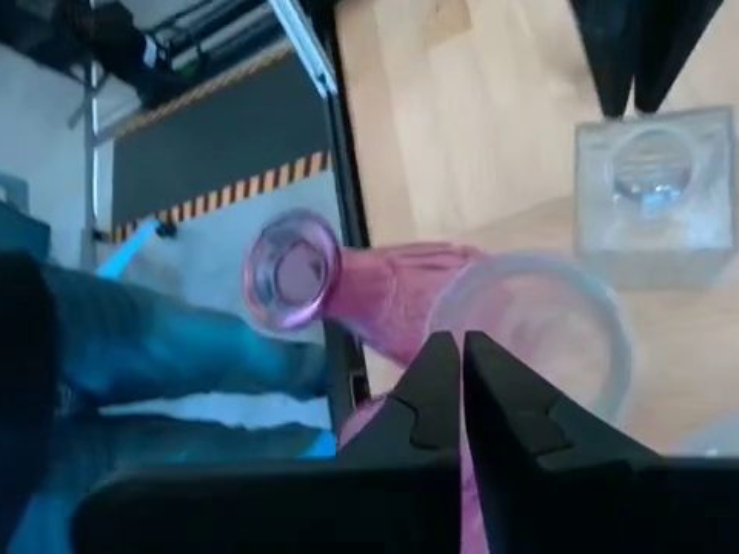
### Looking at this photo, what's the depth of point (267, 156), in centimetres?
170.7 centimetres

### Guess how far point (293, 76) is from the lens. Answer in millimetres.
1711 millimetres

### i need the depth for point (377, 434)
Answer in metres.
0.066 metres

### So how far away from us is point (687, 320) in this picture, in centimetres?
21.4 centimetres

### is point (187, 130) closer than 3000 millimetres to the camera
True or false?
true

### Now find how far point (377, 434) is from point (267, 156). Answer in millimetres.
1727 millimetres

